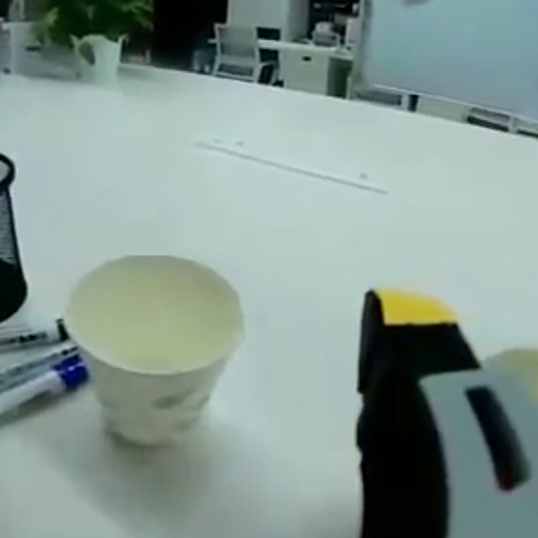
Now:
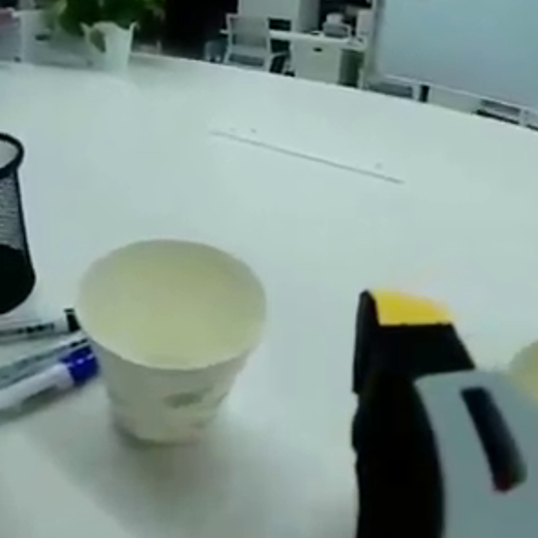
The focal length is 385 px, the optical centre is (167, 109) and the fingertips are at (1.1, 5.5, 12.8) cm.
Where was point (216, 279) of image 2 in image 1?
[198, 292]
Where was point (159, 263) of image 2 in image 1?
[146, 276]
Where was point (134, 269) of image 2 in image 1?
[122, 281]
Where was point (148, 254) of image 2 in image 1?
[135, 268]
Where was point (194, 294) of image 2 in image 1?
[177, 305]
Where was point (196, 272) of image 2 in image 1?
[180, 285]
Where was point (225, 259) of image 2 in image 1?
[207, 274]
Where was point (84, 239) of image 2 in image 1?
[75, 251]
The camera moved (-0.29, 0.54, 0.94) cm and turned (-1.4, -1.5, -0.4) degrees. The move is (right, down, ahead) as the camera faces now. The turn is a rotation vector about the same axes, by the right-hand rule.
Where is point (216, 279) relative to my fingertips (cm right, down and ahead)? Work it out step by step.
Same point in image 1: (198, 292)
Lens distortion: too large to triangulate
Estimated depth ≈ 14.5 cm
Right of the camera ≈ 2.0 cm
Down from the camera ≈ 6.9 cm
From the fingertips = (right, down, depth) - fingertips = (2.0, 6.9, 14.5) - (1.1, 5.5, 12.8) = (0.9, 1.4, 1.7) cm
Between the fingers? no
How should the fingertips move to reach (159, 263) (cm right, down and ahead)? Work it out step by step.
Same point in image 1: (146, 276)
Lens distortion: too large to triangulate
Estimated depth ≈ 15.4 cm
Right of the camera ≈ -0.3 cm
Down from the camera ≈ 6.5 cm
From the fingertips = (right, down, depth) - fingertips = (-0.3, 6.5, 15.4) - (1.1, 5.5, 12.8) = (-1.4, 1.0, 2.6) cm
Between the fingers? no
